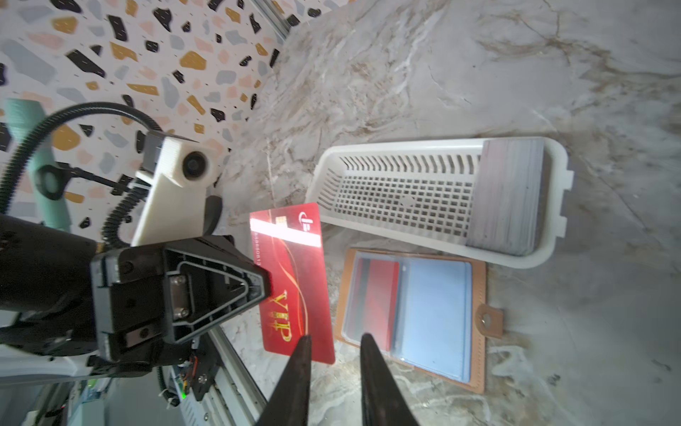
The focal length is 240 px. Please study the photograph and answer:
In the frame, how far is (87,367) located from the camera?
31.5 cm

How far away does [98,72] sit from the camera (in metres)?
0.509

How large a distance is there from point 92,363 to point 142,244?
0.959 ft

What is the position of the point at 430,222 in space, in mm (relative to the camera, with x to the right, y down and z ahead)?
(109, 11, 275)

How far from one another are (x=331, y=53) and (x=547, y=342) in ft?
1.852

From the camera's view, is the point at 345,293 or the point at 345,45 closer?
the point at 345,293

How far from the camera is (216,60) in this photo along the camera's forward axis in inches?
25.42

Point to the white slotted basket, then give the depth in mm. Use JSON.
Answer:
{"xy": [368, 148], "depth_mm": 315}

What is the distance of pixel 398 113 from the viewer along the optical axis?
1.157 feet

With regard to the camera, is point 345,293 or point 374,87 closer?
point 345,293

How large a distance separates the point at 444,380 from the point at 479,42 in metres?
0.370

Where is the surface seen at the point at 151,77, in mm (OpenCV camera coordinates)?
(-437, -298, 568)

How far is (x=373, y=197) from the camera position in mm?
325

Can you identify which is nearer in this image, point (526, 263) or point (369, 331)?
point (526, 263)

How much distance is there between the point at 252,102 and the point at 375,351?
2.607 feet

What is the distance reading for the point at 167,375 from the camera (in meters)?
0.467

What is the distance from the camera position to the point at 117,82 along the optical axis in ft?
1.743

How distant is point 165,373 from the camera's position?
472mm
